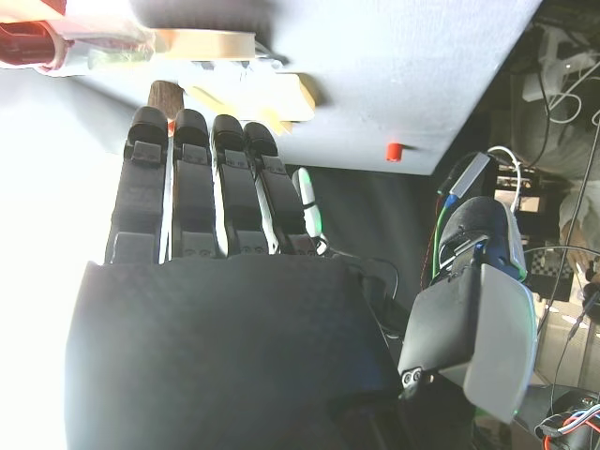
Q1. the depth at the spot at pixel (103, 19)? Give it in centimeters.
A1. 19.3 cm.

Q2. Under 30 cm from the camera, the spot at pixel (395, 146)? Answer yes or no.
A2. No.

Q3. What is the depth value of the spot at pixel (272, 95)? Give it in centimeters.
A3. 45.6 cm.

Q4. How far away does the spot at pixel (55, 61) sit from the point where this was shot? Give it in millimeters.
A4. 175 mm.

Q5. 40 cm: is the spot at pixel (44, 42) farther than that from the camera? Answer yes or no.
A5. No.

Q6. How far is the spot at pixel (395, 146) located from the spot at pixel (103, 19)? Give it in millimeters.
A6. 545 mm.

